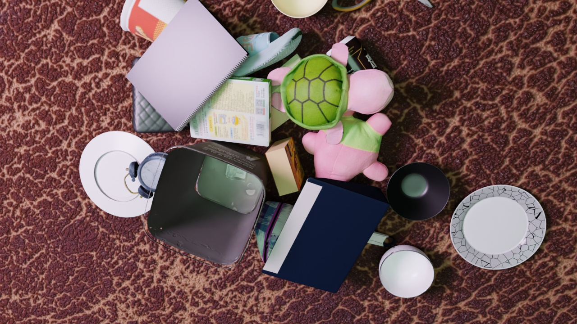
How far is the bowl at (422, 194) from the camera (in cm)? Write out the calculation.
Edges: (386, 192), (450, 192)
Real size ≈ 13.3 cm
Size in pixels = 450 - 386 = 64 px
Focal length ≈ 410 px
Distance from the camera = focal length · real size / size in pixels = 410 · 13.3 / 64 = 85.2 cm
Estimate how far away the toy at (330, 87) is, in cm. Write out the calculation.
Edges: (267, 76), (393, 94)
Real size ≈ 23.3 cm
Size in pixels = √((393 - 267)² + (94 - 76)²) = 127 px
Distance from the camera = focal length · real size / size in pixels = 410 · 23.3 / 127 = 75.2 cm
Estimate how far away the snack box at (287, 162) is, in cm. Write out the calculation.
Edges: (277, 141), (293, 192)
Real size ≈ 11.1 cm
Size in pixels = √((293 - 277)² + (192 - 141)²) = 53 px
Distance from the camera = focal length · real size / size in pixels = 410 · 11.1 / 53 = 85.9 cm
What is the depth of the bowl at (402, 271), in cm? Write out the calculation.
Edges: (378, 271), (434, 271)
Real size ≈ 12.1 cm
Size in pixels = 434 - 378 = 56 px
Distance from the camera = focal length · real size / size in pixels = 410 · 12.1 / 56 = 88.6 cm
